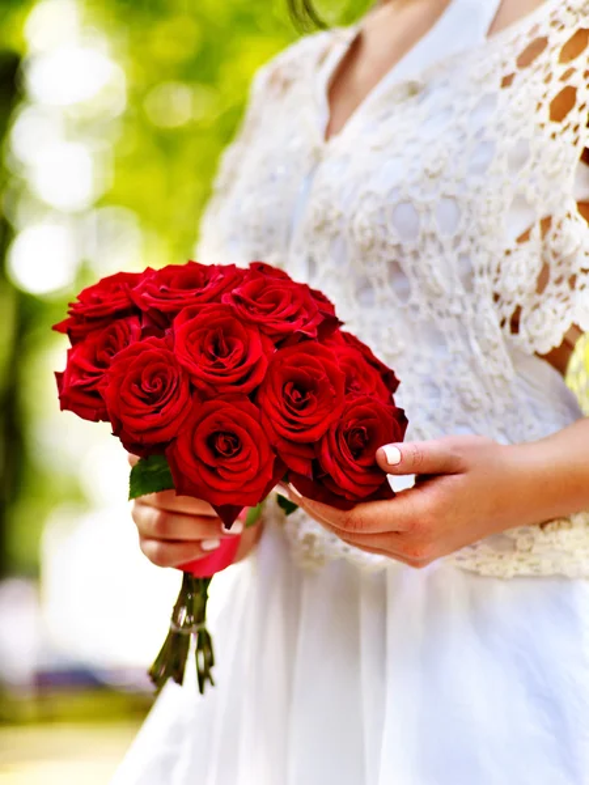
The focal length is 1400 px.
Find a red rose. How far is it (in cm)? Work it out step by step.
Pixel: (301, 401)
Edges: (291, 467), (309, 342)
Apparent span = sqrt((309 - 291)**2 + (467 - 342)**2) = 126 px
Real span ~ 8.0 cm
Depth = focal length * real span / apparent span = 1400 * 8.0 / 126 = 88.9 cm
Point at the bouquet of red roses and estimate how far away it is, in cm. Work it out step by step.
Pixel: (228, 403)
Edges: (149, 270), (287, 509)
Apparent span = sqrt((287 - 149)**2 + (509 - 270)**2) = 276 px
Real span ~ 17.5 cm
Depth = focal length * real span / apparent span = 1400 * 17.5 / 276 = 88.8 cm
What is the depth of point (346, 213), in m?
1.13
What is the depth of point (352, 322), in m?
1.13
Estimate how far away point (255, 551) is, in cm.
120.0
